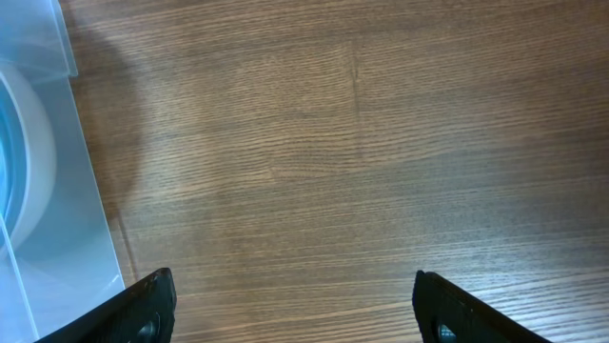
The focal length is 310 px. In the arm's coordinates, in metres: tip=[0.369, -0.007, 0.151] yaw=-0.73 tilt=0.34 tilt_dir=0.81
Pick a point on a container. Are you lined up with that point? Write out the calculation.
Container: pixel (60, 272)
Going straight down, the gripper lands at: (300, 195)
Gap right in the picture ≈ -0.208 m
Gap up in the picture ≈ -0.071 m
Picture right, in the arm's axes = (cos(yaw), sin(yaw)) = (cos(-0.73), sin(-0.73)) = (0.745, -0.667)
Picture up, in the arm's axes = (-sin(yaw), cos(yaw)) = (0.667, 0.745)
Move = gap right × picture right + gap up × picture up = -0.208 × (0.745, -0.667) + (-0.071) × (0.667, 0.745) = (-0.202, 0.086) m
Target = tip + move = (0.369, -0.007) + (-0.202, 0.086) = (0.167, 0.079) m
Length of the move = √((-0.202)² + 0.086²) = 0.220 m
Lined up (within 0.02 m)? 0.220 ≥ 0.02, so no
